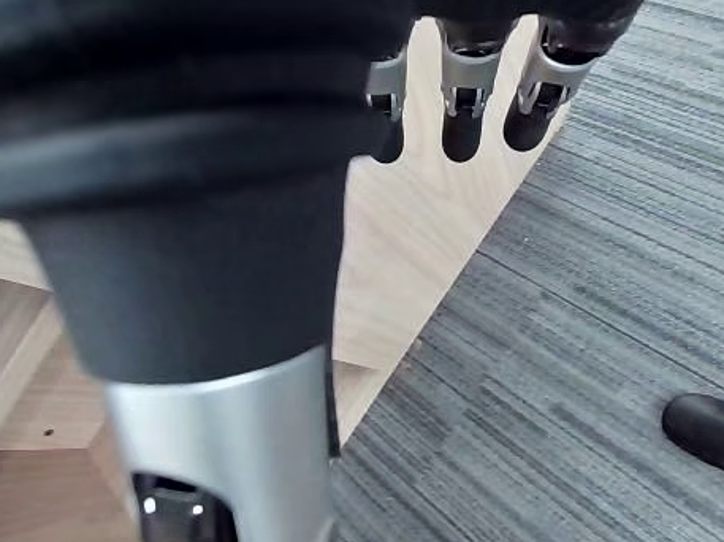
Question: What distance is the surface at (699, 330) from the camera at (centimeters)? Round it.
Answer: 53 centimeters

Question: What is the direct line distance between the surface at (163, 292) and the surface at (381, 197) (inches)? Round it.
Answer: 15 inches

